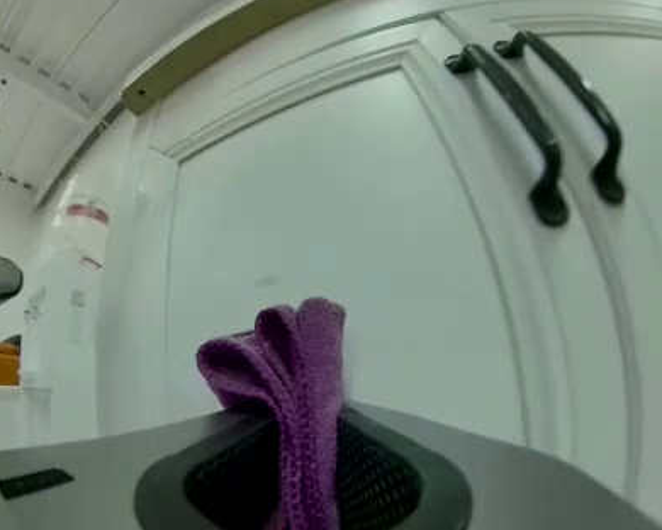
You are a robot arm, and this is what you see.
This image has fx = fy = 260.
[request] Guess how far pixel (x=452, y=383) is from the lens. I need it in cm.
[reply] 9.6 centimeters, roughly.
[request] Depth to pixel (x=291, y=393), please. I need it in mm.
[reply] I'd estimate 83 millimeters.
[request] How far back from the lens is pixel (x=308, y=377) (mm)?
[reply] Around 87 millimeters.
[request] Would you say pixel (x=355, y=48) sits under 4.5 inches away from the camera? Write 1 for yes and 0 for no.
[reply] 0
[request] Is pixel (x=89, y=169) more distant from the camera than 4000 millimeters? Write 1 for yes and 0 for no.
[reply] 0
